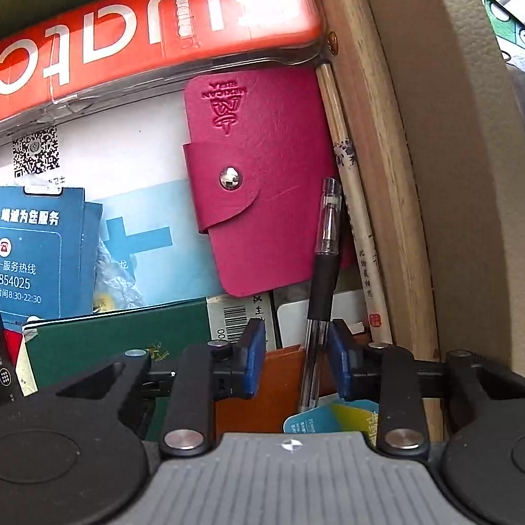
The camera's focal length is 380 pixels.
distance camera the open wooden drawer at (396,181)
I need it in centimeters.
13.8 cm
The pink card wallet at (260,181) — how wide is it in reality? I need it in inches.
2.6 in
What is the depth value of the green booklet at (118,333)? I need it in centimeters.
15.3 cm
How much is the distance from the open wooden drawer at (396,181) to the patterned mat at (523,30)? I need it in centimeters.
69.7 cm
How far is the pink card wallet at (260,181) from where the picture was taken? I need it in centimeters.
16.4 cm
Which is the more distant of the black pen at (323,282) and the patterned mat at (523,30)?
the patterned mat
